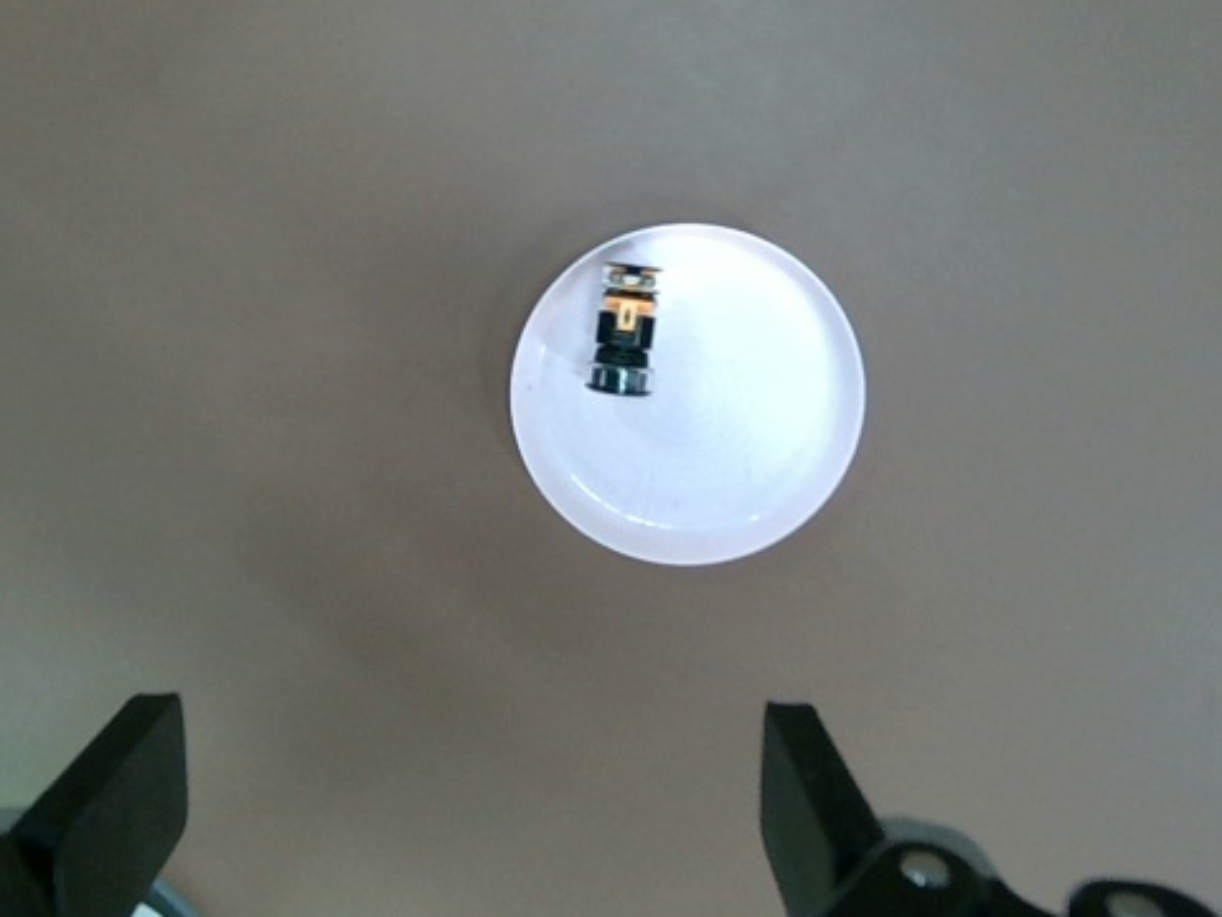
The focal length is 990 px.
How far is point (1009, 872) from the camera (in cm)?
57.1
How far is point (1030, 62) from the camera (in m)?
0.483
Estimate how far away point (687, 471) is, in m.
0.540
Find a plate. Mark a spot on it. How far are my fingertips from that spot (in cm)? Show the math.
Where the fingertips would meet: at (482, 725), depth ≈ 16.4 cm
Plate: at (702, 471), depth ≈ 53.9 cm
Forward = object depth - fingertip depth = 53.9 - 16.4 = 37.5 cm
Right of the fingertips ≈ 9.6 cm
Down from the fingertips ≈ -0.3 cm
Distance = sqrt(forward^2 + right^2 + down^2) = sqrt(37.5^2 + 9.6^2 + (-0.3)^2) = 38.7 cm
